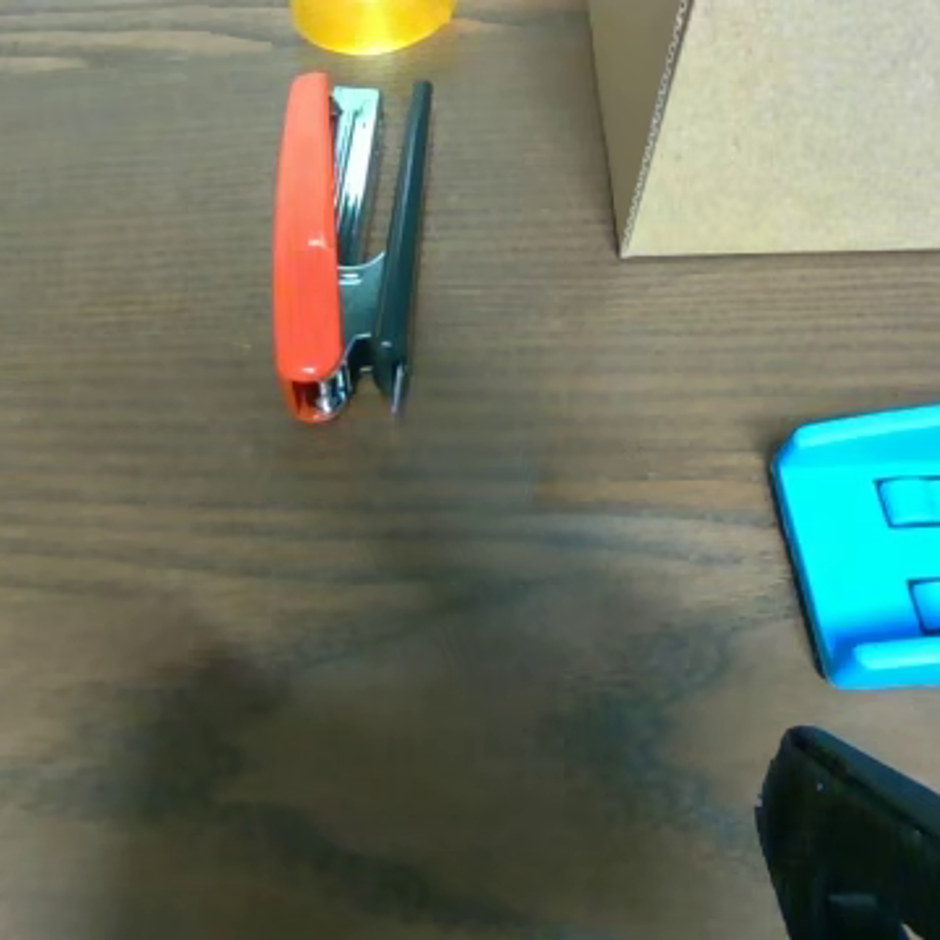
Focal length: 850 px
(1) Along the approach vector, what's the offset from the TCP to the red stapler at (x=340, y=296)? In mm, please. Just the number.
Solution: 126
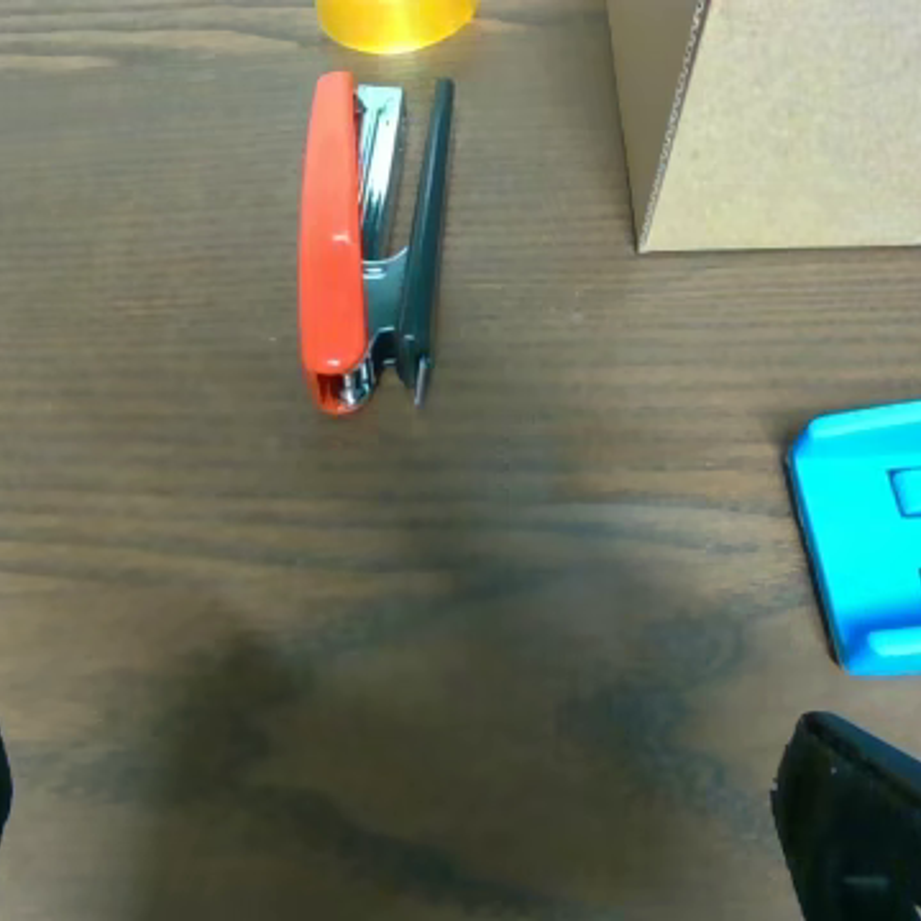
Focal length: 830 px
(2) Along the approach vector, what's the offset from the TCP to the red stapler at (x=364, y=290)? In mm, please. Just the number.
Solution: 126
